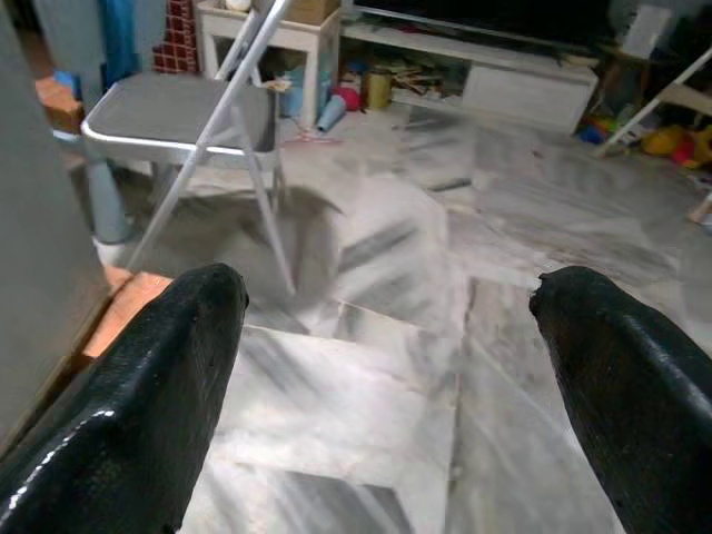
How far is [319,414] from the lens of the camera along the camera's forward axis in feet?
3.001

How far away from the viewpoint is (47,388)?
650 mm

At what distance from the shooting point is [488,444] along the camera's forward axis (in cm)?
91.6

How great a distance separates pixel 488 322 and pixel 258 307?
59.1cm

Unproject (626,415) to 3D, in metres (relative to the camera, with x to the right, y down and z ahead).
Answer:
(0.042, 0.024, 0.069)

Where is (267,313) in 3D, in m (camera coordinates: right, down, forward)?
(-0.218, 0.121, 1.091)

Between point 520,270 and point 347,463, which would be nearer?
point 347,463

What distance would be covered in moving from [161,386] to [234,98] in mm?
827

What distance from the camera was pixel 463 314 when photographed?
3.843ft

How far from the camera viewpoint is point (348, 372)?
0.997m

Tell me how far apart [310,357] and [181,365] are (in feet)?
3.177

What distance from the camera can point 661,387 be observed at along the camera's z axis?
63 mm

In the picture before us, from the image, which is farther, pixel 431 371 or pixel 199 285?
pixel 431 371

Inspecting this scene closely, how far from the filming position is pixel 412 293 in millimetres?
1206

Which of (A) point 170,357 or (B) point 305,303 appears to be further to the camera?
(B) point 305,303

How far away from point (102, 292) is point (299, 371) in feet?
1.390

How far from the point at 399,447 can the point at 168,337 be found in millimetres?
902

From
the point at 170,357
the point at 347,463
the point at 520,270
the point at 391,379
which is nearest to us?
the point at 170,357

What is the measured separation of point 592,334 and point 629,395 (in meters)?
0.012

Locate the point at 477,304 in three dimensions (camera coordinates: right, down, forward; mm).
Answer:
(326, 110, 1206)

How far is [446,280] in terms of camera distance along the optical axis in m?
1.261

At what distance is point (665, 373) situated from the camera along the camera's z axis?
63 mm

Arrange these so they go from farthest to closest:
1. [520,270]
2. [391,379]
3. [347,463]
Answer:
[520,270], [391,379], [347,463]
